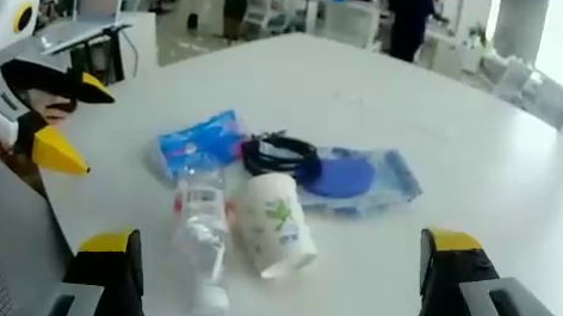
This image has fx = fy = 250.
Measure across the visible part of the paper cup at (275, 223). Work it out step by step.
True size ≈ 5.6 cm
Edge pixels: (242, 235), (303, 215)
Apparent size = sqrt((303 - 242)^2 + (235 - 215)^2) = 64 px
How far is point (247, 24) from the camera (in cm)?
311.9
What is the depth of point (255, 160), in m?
0.323
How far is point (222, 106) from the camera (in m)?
0.488
